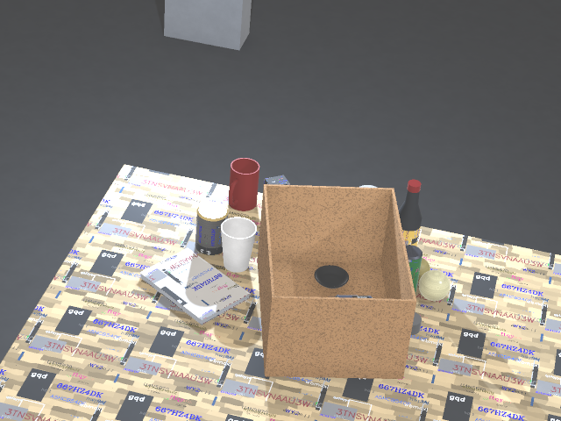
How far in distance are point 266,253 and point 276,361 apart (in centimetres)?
23.6

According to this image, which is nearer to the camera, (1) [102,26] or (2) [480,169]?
(2) [480,169]

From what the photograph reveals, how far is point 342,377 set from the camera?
2982mm

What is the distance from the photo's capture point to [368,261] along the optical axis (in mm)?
3303

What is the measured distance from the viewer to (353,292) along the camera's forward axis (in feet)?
10.542

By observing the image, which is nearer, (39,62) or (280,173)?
(280,173)

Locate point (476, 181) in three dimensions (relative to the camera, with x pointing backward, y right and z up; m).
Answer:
(-4.913, 0.694, 0.104)

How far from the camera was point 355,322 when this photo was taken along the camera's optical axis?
113.79 inches

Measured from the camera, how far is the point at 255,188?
341.6 centimetres

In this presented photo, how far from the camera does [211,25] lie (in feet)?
18.003

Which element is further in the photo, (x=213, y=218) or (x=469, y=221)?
(x=469, y=221)

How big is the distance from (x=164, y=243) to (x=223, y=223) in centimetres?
18.2

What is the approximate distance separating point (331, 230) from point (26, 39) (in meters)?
2.595

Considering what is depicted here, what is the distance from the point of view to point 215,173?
4.831 meters

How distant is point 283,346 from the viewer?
292.1 cm

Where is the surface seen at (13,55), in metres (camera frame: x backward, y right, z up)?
(-5.364, -1.032, 0.598)

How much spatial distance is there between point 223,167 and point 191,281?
1.704 m
